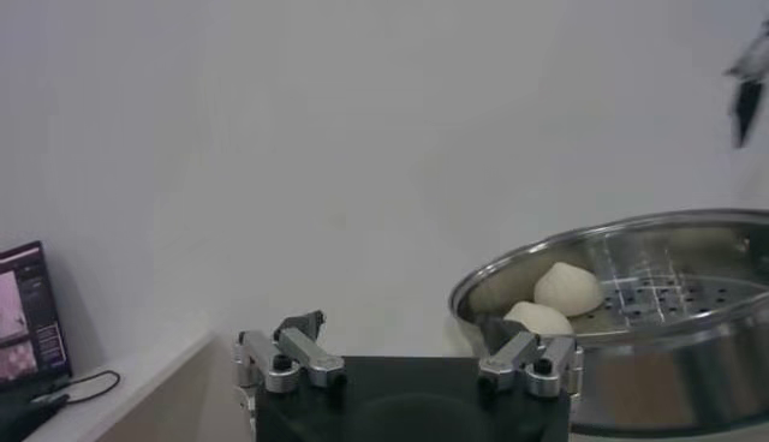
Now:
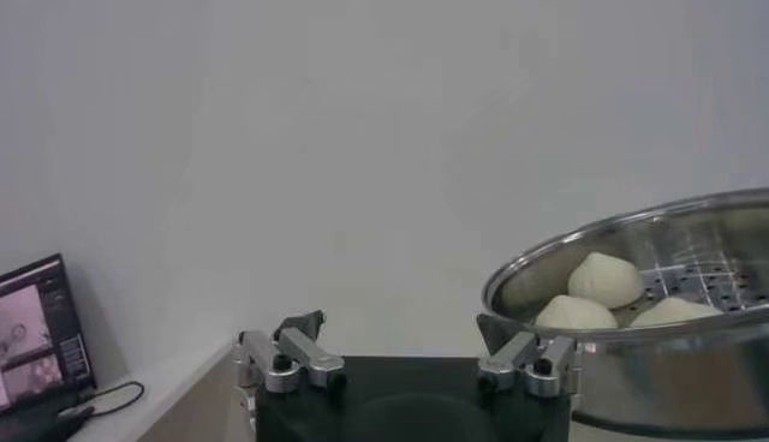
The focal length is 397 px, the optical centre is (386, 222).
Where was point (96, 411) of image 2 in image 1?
[71, 399]
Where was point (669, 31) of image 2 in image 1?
[641, 55]
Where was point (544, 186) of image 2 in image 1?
[519, 196]
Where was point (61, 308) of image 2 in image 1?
[39, 295]
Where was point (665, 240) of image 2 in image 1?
[622, 254]
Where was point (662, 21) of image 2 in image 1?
[635, 45]
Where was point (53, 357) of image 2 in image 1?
[28, 344]
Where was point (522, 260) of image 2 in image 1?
[490, 267]
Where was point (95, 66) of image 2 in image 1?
[83, 57]
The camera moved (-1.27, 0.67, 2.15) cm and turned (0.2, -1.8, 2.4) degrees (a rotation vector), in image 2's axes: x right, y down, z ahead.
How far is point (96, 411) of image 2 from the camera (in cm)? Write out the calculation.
Same point in image 1: (71, 399)
Lens distortion: small
Corrected for the turn = (71, 399) rotated by (-0.2, 1.8, -2.4) degrees = (98, 409)
Disparity in x = 98 - 96 = 2 px, too small to triangulate
Depth by eye ≈ 54.1 cm
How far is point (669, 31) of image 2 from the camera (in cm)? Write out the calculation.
Same point in image 1: (641, 55)
Lens distortion: small
Corrected for the turn = (641, 55) rotated by (-0.2, 1.8, -2.4) degrees = (651, 42)
Disparity in x = 651 - 669 = -18 px
Pixels from centre = 651 - 386 = 265 px
Depth = (focal length · move right - pixels from centre · move ahead) / disparity = (397 · (-1.27) - 265 · 2.15) / (-18) = (-504.19 - 569.75) / (-18) = -1073.94 / (-18) = 59.7 cm
